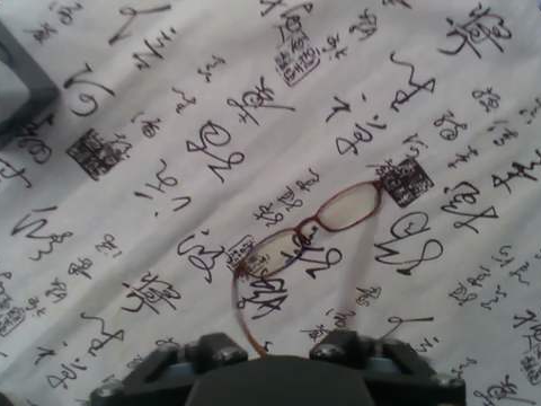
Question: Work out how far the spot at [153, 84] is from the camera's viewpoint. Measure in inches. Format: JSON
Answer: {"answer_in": 14.3}

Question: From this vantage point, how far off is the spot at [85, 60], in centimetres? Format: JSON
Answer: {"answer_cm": 36.4}

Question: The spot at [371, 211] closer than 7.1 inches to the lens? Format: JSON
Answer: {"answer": false}

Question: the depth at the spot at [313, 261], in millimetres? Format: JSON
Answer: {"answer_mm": 391}

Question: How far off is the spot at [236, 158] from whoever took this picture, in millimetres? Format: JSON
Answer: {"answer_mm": 375}

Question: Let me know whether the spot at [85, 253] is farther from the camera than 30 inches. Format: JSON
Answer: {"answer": false}

